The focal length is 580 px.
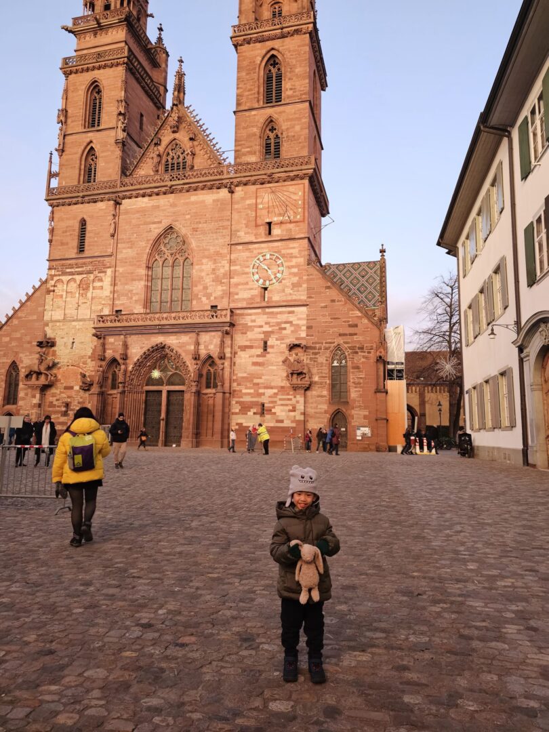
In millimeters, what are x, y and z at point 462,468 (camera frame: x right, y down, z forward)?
(5725, 3105, 17672)

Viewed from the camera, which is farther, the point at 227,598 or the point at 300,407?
the point at 300,407

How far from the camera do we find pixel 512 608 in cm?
421

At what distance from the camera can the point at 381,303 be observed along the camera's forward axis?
108 feet

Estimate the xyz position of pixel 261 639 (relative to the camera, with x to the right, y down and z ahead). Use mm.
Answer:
(-79, 1721, 3654)

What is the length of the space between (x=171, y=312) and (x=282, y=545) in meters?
30.1

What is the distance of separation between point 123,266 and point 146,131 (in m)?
12.2

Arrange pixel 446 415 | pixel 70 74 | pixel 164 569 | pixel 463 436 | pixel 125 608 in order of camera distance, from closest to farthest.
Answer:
pixel 125 608, pixel 164 569, pixel 463 436, pixel 70 74, pixel 446 415

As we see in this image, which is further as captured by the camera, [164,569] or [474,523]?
[474,523]

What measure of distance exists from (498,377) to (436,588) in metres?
15.1

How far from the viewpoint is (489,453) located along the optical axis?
20.6 m

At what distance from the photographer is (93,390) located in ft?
106

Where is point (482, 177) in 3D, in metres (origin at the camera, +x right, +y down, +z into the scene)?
(7.35, -6.64, 20.48)

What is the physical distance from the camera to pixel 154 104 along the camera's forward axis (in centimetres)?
4212

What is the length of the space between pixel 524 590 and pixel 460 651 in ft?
5.04

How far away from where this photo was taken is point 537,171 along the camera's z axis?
561 inches

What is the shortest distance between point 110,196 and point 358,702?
3630 centimetres

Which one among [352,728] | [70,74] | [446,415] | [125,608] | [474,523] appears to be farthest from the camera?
[446,415]

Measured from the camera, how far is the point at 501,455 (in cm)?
1862

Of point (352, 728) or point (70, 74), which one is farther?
point (70, 74)

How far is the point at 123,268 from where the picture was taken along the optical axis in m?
34.7

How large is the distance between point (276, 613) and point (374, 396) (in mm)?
25925

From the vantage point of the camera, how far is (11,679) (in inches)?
120
